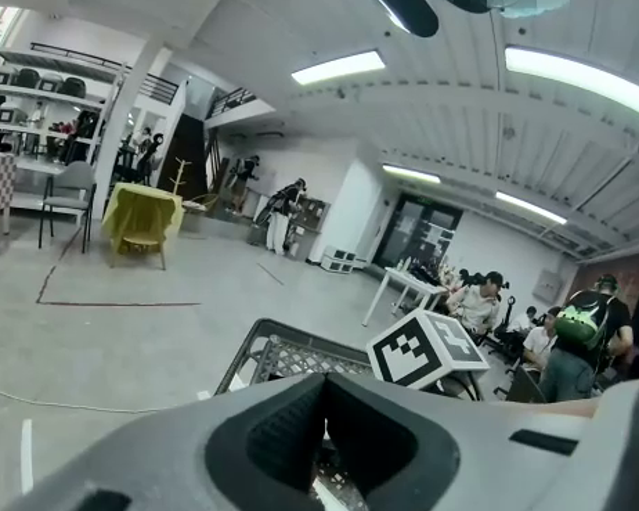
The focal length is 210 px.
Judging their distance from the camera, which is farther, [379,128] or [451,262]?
[451,262]

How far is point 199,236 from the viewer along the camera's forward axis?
3287mm

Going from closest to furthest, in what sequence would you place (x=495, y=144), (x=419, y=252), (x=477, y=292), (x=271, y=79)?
(x=477, y=292)
(x=495, y=144)
(x=271, y=79)
(x=419, y=252)

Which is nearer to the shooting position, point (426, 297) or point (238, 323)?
point (238, 323)

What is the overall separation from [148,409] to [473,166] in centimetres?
476.1

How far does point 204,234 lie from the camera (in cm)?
345.0

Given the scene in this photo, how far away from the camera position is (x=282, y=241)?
415.0 centimetres

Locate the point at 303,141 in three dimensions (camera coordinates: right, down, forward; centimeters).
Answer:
(-39.2, -279.1, 482.1)

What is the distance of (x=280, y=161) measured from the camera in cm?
517.9

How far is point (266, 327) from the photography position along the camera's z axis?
56.5 centimetres

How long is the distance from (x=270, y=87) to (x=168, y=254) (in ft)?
10.666

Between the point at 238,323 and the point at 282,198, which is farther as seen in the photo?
the point at 282,198

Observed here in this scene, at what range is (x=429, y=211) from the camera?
474.1 cm

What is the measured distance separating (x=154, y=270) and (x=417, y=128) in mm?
3945

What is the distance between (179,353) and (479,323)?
2604mm

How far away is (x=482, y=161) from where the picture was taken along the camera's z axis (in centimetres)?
273.9

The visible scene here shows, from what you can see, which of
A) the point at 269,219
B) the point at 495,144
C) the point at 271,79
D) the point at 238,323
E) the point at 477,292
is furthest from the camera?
the point at 269,219

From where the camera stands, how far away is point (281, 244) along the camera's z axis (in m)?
4.157

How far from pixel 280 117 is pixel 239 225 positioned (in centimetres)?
259.9

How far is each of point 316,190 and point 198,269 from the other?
3055 mm

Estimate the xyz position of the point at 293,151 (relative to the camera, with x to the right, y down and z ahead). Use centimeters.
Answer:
(-64.0, -260.6, 496.3)

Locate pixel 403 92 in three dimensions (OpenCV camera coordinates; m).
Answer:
(0.996, -1.997, 2.095)

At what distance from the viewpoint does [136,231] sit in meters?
1.601
